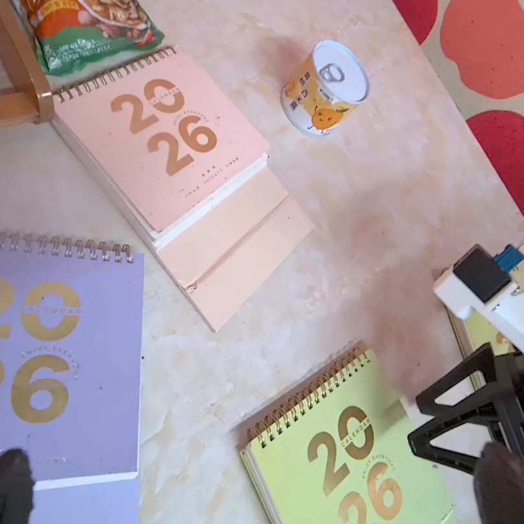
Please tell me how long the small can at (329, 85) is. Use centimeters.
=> 9.5
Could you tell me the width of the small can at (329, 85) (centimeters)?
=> 6.8
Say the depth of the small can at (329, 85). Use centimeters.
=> 43.9
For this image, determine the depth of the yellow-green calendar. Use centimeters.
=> 32.9
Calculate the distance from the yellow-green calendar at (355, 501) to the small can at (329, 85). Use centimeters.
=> 34.4
